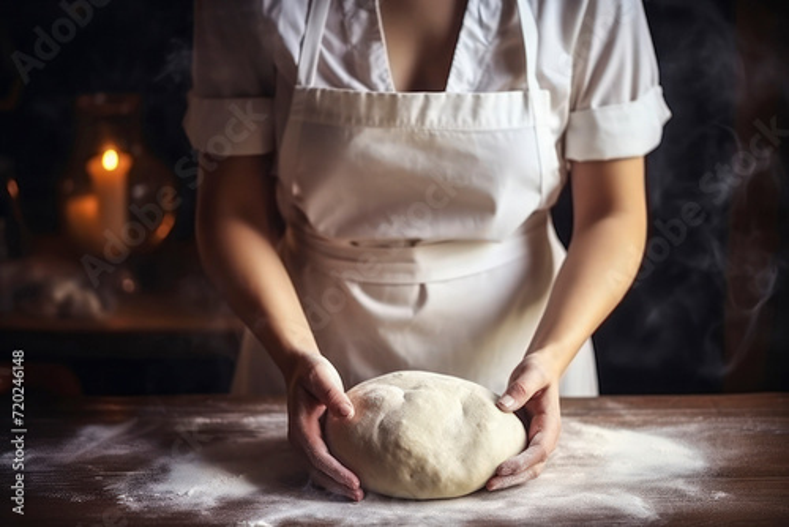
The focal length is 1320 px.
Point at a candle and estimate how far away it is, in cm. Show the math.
Location: (111, 188)
Edge pixels: (108, 149), (114, 234)
Size in pixels = √((114 − 108)² + (234 − 149)²) = 85 px
Real size ≈ 13.0 cm
Distance from the camera = focal length × real size / size in pixels = 1320 × 13.0 / 85 = 201.9 cm
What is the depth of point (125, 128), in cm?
201.2
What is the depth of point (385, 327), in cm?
143.2
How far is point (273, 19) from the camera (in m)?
1.369
